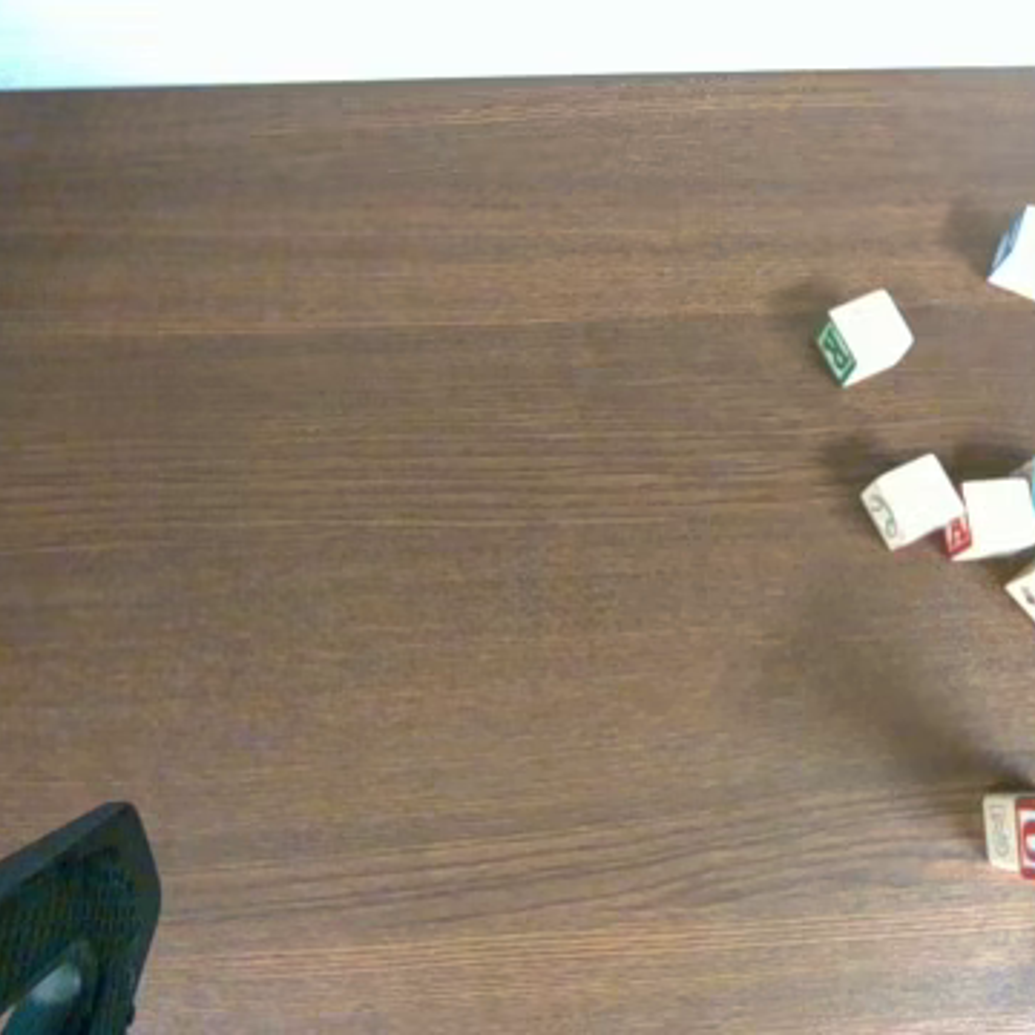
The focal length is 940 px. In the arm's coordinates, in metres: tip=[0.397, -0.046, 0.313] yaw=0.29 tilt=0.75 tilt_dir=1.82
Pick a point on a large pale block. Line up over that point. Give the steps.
Large pale block: pixel (915, 504)
Spot straight below the gripper: (587, 816)
Offset right in the picture ≈ 0.143 m
Offset up in the picture ≈ 0.135 m
Picture right, in the arm's axes = (cos(yaw), sin(yaw)) = (cos(0.29), sin(0.29)) = (0.958, 0.286)
Picture up, in the arm's axes = (-sin(yaw), cos(yaw)) = (-0.286, 0.958)
Move = offset right × picture right + offset up × picture up = 0.143 × (0.958, 0.286) + 0.135 × (-0.286, 0.958) = (0.098, 0.170) m
New position = tip + move = (0.397, -0.046) + (0.098, 0.170) = (0.495, 0.124) m
Length of the move = √(0.098² + 0.170²) = 0.196 m
Lined up to begin with (within 0.02 m)? 0.196 ≥ 0.02, so no
